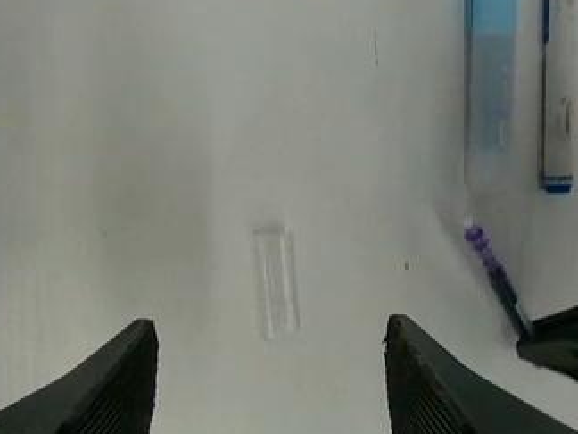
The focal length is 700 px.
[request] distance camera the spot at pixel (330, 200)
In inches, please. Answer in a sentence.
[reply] Along the camera's viewing axis, the spot at pixel (330, 200) is 11.5 inches out.
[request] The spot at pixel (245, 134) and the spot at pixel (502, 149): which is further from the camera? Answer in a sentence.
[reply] When the spot at pixel (245, 134) and the spot at pixel (502, 149) are compared by camera distance, the farther is the spot at pixel (502, 149).
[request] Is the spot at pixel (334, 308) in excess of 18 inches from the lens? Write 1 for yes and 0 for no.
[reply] 0
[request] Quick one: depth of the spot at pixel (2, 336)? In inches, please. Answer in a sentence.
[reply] The spot at pixel (2, 336) sits 8.4 inches from the camera.
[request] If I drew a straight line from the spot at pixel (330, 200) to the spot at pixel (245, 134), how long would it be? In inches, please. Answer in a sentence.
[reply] The vector from the spot at pixel (330, 200) to the spot at pixel (245, 134) has a length of 2.0 inches.
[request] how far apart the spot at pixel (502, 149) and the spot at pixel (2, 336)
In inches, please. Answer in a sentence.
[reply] Taking depth into account, the spot at pixel (502, 149) and the spot at pixel (2, 336) are 9.3 inches apart.
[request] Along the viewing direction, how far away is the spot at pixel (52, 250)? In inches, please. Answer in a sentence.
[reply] The spot at pixel (52, 250) lies at roughly 8.7 inches from the camera.
